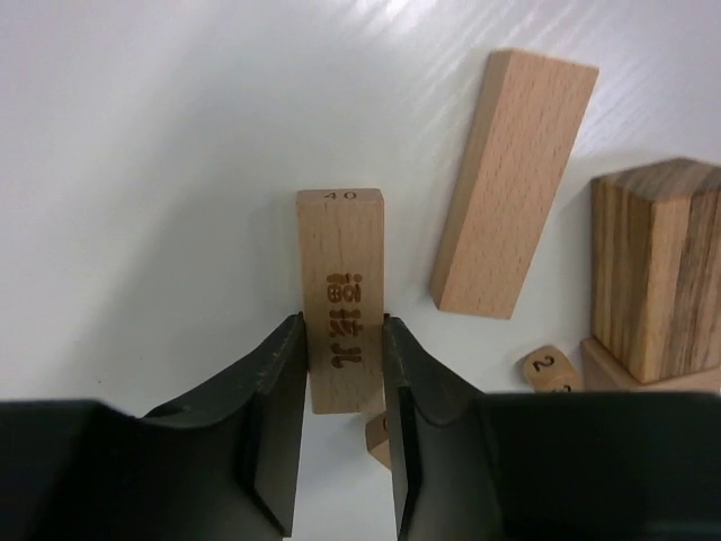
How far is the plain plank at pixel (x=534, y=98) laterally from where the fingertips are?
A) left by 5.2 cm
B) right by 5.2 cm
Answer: B) right by 5.2 cm
